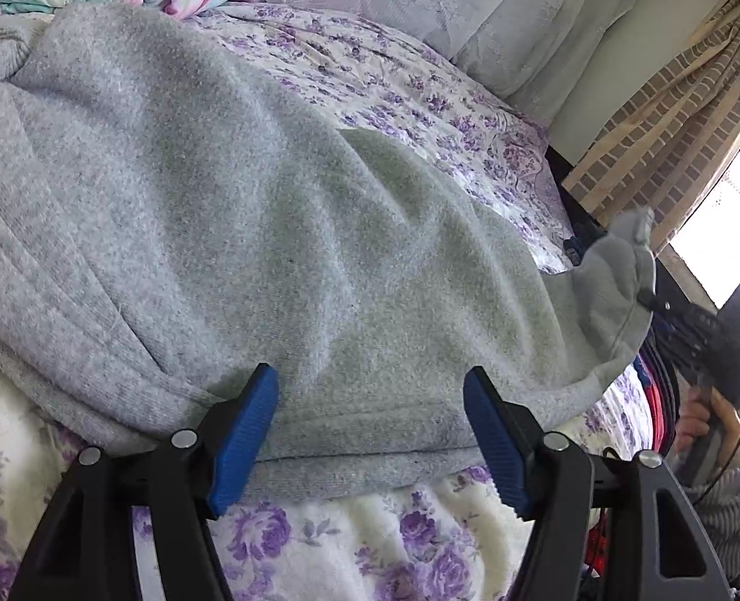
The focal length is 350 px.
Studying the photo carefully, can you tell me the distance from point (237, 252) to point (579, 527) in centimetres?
13.4

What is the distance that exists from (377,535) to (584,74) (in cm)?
132.8

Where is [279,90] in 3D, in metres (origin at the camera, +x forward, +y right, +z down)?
(0.139, -0.043, -0.099)

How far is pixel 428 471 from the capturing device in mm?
123

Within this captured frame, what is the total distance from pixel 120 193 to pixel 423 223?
5.92 inches

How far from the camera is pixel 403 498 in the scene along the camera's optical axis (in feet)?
0.376

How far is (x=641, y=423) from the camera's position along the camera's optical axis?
0.312 meters

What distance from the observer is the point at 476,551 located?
0.107 metres

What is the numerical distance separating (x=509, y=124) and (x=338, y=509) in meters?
0.938

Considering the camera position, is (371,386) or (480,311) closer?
(371,386)

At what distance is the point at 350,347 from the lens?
0.140m

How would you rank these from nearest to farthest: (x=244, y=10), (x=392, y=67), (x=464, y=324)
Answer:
(x=464, y=324), (x=244, y=10), (x=392, y=67)

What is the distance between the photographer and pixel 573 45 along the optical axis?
0.751m

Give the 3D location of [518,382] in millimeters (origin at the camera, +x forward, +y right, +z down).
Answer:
(183, 85, 48)

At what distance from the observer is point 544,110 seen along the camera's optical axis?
90.6cm

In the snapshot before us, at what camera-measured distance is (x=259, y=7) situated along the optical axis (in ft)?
1.611

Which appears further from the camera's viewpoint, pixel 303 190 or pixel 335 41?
pixel 335 41

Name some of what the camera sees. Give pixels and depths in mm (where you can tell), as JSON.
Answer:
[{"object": "purple-flowered bedspread", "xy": [350, 546], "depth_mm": 92}, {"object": "curtain", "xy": [671, 124]}]
